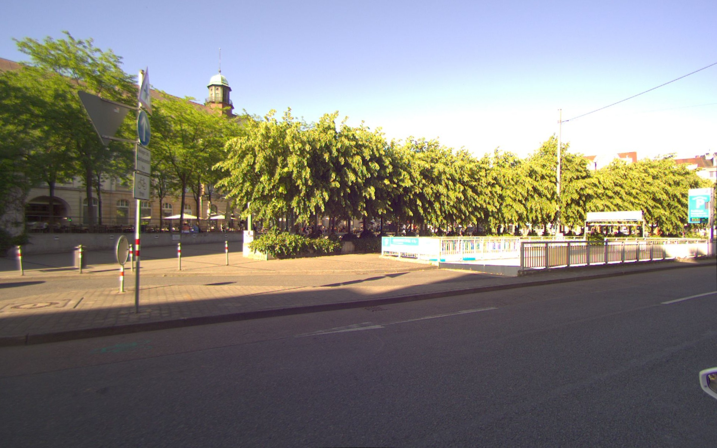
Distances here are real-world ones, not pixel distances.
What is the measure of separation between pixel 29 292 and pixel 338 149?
1505cm

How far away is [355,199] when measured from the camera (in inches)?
813

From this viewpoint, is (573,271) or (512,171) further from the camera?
(512,171)

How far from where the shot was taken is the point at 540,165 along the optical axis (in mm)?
29746

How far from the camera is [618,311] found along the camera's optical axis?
6.61 m

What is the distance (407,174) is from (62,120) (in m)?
20.9

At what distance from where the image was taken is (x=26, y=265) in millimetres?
13715

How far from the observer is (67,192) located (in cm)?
5401

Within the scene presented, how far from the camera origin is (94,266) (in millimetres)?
13620

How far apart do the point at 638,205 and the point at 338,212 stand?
2741 centimetres

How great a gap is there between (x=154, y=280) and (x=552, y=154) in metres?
29.3

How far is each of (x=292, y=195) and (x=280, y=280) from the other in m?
7.66

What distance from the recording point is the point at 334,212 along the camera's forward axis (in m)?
20.5

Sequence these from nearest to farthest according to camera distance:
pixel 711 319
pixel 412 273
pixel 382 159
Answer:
1. pixel 711 319
2. pixel 412 273
3. pixel 382 159

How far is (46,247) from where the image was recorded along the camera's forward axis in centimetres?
2154

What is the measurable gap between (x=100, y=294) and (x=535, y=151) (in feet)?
102

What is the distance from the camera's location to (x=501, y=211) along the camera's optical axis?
2856 centimetres

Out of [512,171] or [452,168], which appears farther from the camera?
[512,171]

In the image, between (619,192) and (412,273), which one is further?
(619,192)

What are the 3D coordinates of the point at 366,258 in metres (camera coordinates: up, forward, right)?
(-1.36, 16.25, 0.25)

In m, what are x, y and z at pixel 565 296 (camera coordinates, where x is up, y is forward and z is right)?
(-1.54, 8.41, 4.67)

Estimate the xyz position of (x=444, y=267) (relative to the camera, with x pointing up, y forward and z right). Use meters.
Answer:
(-1.53, 14.28, 3.23)

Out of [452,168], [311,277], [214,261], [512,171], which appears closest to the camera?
[311,277]
